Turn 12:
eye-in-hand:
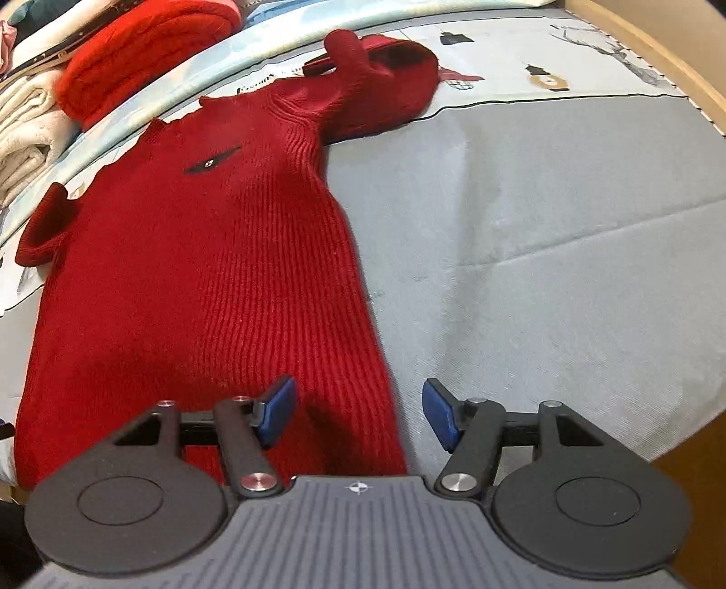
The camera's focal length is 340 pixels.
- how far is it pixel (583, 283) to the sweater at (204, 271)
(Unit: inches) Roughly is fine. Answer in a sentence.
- Pixel (583, 283) and the sweater at (204, 271) are 13 inches apart.
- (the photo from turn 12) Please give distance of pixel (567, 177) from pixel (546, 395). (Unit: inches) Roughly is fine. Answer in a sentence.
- Going straight from pixel (567, 177) to pixel (546, 395) covers 8 inches.
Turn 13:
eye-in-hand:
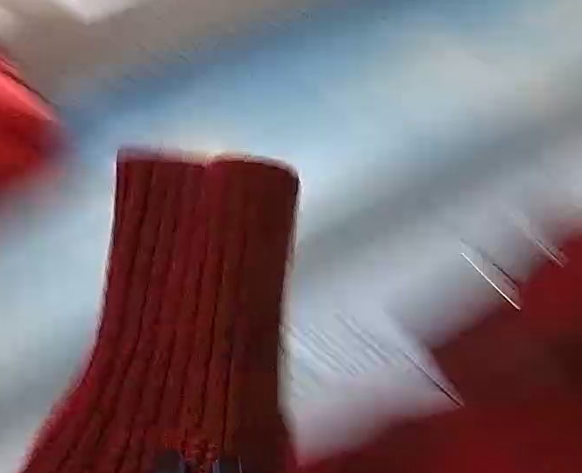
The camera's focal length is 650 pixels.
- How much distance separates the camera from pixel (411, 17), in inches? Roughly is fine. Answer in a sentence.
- The depth of pixel (411, 17) is 34 inches.
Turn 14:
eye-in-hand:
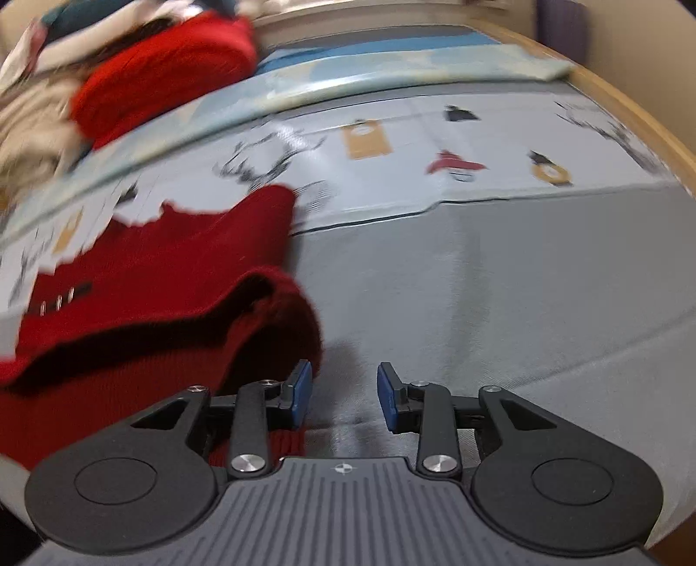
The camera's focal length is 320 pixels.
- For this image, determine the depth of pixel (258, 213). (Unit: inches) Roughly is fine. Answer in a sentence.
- Pixel (258, 213) has a depth from the camera of 12 inches.
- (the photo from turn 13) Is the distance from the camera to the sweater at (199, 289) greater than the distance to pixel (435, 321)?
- No
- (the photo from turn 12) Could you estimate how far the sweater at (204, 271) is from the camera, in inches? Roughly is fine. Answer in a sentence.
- The scene depth at the sweater at (204, 271) is 11 inches.
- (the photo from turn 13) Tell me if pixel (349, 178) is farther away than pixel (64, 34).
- No
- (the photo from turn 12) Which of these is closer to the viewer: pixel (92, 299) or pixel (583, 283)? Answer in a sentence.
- Out of pixel (92, 299) and pixel (583, 283), closest to the camera is pixel (583, 283).
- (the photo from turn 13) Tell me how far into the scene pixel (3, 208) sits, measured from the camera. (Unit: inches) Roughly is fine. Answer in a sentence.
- In camera coordinates, pixel (3, 208) has a depth of 26 inches.
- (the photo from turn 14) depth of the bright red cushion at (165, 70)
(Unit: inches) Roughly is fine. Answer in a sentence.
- From the lens, the bright red cushion at (165, 70) is about 24 inches away.
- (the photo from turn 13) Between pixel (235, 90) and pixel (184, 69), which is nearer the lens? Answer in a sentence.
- Comparing pixel (184, 69) and pixel (235, 90), the smaller distance from the camera belongs to pixel (235, 90).
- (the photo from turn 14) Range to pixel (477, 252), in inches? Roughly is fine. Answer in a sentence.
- The image puts pixel (477, 252) at a depth of 12 inches.
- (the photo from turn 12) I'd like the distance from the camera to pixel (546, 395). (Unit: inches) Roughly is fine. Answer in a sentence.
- The distance from the camera to pixel (546, 395) is 8 inches.
